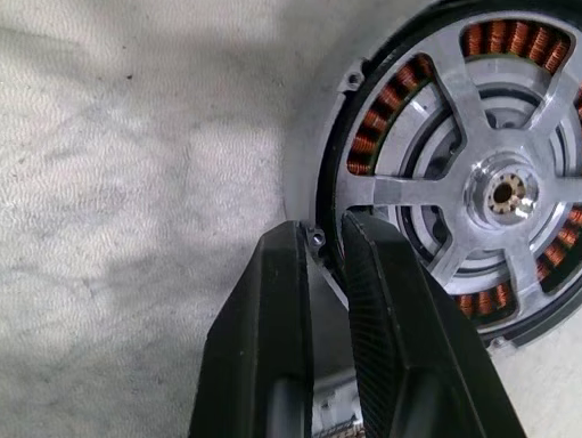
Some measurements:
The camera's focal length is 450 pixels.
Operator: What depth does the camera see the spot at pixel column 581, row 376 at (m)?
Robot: 0.220
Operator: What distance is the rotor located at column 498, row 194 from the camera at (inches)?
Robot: 4.6
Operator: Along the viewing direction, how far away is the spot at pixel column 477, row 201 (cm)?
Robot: 11.2
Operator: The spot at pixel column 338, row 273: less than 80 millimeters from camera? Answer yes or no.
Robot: No.
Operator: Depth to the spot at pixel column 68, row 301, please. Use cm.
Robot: 10.8
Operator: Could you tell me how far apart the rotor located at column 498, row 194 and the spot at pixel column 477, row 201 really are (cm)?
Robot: 0.8
